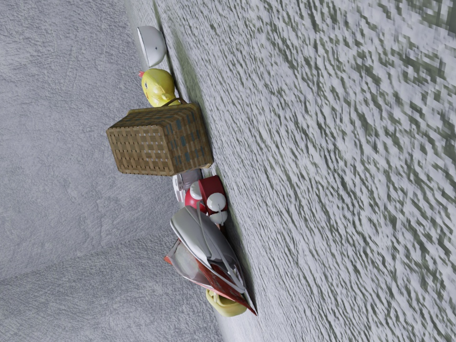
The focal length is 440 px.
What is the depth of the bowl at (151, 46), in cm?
121.0
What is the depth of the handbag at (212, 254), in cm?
100.0
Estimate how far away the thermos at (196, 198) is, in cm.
119.5
